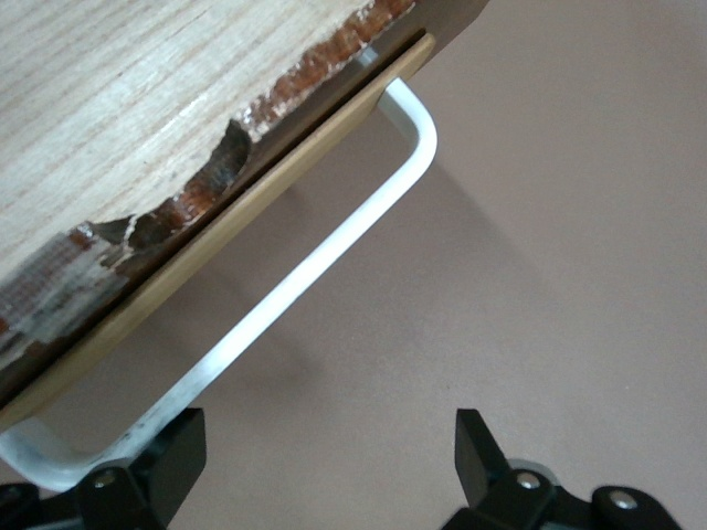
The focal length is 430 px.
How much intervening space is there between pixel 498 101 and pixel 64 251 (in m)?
0.31

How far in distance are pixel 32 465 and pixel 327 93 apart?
0.14 m

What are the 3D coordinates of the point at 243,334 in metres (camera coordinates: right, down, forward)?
(-0.037, 0.021, 0.139)

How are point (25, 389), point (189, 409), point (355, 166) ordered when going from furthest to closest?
point (355, 166) > point (189, 409) > point (25, 389)

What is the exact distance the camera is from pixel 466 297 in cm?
30.2

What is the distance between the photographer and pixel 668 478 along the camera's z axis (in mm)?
305

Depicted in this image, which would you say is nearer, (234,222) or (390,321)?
(234,222)

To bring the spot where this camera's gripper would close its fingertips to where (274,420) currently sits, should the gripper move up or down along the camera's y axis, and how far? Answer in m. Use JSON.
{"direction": "down", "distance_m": 0.033}

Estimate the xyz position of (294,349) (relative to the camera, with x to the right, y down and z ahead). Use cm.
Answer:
(-4.1, 5.2, 27.9)

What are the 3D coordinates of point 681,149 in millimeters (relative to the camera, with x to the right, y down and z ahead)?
(263, -98, 345)

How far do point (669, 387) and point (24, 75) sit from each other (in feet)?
1.33

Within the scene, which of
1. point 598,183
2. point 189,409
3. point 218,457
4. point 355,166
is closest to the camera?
point 189,409

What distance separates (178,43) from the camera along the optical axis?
12.7 centimetres

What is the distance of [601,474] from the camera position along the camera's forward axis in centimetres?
29.8

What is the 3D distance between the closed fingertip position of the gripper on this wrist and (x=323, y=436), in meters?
0.12

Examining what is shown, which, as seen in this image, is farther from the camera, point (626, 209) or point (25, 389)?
point (626, 209)

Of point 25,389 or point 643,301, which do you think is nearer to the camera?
point 25,389

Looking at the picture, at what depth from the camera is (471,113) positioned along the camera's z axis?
322 millimetres

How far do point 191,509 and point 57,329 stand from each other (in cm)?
19.9

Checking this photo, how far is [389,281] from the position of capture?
0.967ft

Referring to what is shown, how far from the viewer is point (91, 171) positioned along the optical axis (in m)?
0.12

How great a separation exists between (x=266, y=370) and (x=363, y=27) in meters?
0.21

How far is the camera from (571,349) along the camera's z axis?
30.8 cm

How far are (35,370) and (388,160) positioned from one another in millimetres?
244

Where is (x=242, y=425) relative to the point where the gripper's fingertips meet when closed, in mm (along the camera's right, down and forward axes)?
(-62, 36, 104)

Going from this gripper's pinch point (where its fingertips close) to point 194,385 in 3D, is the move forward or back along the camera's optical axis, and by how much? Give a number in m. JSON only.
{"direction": "back", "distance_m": 0.029}

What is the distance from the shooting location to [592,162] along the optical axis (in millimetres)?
331
